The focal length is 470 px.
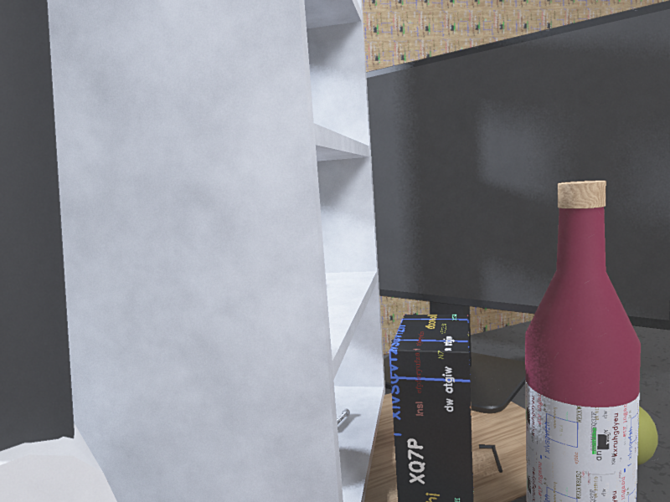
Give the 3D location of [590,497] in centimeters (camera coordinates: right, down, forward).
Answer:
(18.0, 17.4, 33.1)

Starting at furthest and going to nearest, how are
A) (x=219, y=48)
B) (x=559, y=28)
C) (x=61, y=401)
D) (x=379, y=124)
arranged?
(x=379, y=124) > (x=559, y=28) > (x=219, y=48) > (x=61, y=401)

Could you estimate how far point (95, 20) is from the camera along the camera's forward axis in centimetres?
31.7

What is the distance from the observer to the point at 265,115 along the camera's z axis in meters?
0.306

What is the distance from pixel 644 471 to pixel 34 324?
21.89 inches

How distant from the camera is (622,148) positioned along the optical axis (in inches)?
20.96

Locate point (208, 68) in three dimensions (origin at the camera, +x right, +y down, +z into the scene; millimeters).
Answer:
(-83, -120, 308)

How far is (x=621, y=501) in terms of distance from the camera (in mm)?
332

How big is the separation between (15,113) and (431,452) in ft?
1.180

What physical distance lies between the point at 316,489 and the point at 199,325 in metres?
0.148

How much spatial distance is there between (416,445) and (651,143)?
16.36 inches

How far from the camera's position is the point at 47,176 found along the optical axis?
0.809 ft

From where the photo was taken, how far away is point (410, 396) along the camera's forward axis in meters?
0.375

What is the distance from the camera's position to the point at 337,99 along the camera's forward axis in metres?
0.620

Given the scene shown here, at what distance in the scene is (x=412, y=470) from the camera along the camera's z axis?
0.386 meters

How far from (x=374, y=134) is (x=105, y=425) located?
538 millimetres

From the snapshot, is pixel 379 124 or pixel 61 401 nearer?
pixel 61 401

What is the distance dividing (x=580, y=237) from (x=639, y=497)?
11.48 inches

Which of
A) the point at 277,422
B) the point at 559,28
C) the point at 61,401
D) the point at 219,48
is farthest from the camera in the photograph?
the point at 559,28

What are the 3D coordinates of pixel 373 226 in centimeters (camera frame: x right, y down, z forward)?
(5.2, -3.4, 63.9)

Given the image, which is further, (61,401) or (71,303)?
(71,303)

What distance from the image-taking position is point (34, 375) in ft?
0.793
